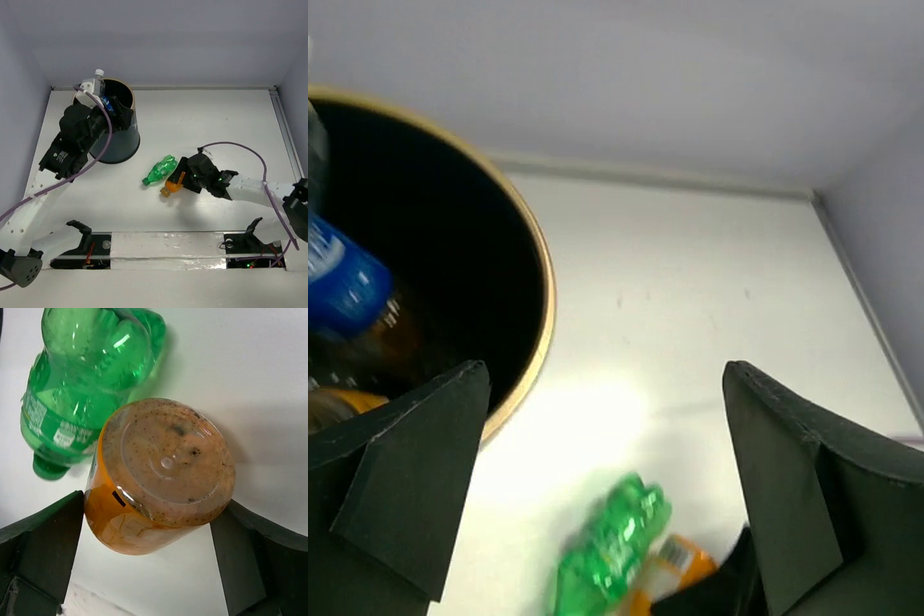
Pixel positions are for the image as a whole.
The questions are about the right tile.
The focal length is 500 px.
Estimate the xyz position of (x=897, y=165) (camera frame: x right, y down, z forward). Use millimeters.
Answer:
(470, -239, 828)

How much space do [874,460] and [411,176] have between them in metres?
0.312

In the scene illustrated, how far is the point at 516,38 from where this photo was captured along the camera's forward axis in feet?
1.752

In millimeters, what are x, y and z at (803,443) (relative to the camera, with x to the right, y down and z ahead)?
(32, 23, 84)

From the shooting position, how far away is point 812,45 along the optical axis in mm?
634

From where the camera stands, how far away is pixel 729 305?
2.309ft

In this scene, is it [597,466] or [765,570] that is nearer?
[765,570]

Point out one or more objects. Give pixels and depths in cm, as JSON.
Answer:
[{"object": "bin", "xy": [536, 334], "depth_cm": 26.0}]

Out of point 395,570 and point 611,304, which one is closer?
point 395,570

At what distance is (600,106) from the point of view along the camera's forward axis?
64.6cm

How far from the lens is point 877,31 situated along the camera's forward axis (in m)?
0.636

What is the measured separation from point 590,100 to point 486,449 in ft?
1.423

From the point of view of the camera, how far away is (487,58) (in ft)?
1.797

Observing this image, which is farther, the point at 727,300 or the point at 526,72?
the point at 727,300

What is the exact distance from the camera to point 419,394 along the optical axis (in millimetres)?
113

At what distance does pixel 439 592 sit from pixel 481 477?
1.216ft

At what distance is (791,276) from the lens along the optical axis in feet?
2.594
